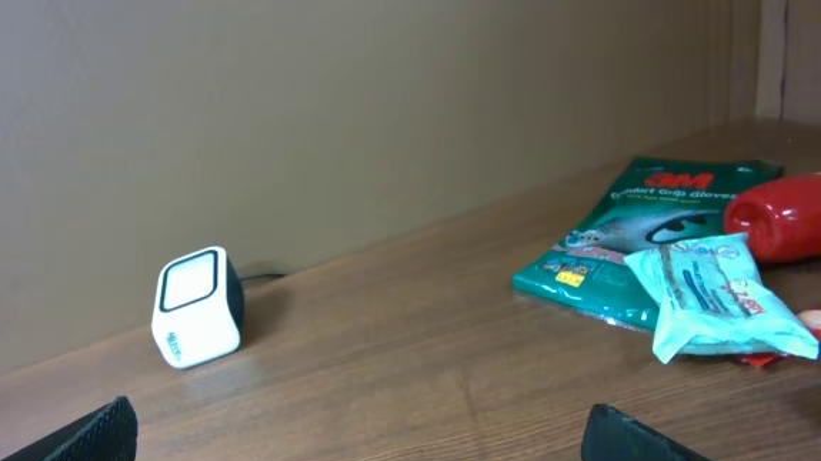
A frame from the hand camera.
* **the red bottle seen at (774, 211) left or right of hand:** Right
* **the red bottle seen at (774, 211) depth along approach from the gripper tips:** 24.4 centimetres
